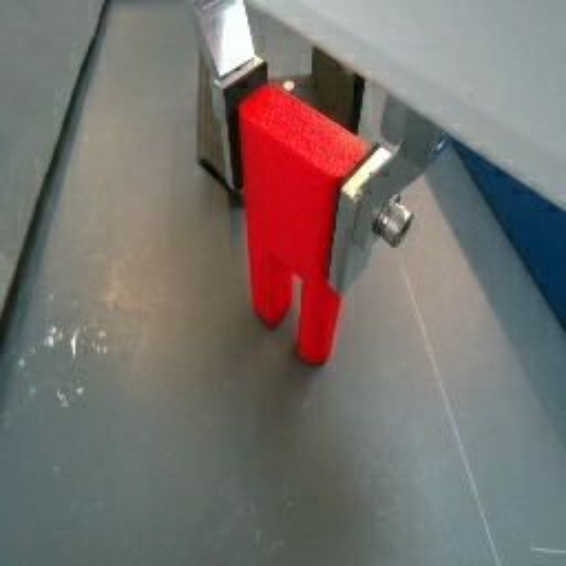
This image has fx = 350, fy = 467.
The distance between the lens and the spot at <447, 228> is 24.3 centimeters.
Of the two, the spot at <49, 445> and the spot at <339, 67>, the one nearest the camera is the spot at <49, 445>.
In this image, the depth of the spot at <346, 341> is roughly 20.4 centimeters.
